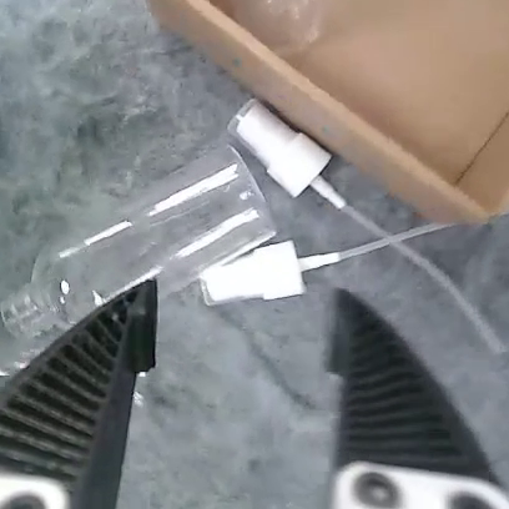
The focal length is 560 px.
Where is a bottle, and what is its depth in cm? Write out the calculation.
Position in the image: (200, 218)
Opposite edges: (6, 326), (256, 186)
Size in the image = sqrt((256 - 6)^2 + (326 - 186)^2) = 287 px
Physical size: about 12.9 cm
Depth = focal length * physical size / size in the image = 560 * 12.9 / 287 = 25.2 cm
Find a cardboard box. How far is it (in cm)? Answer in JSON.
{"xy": [457, 63], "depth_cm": 25.3}
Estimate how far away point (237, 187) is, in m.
0.251
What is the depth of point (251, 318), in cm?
24.8
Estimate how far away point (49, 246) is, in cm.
25.4
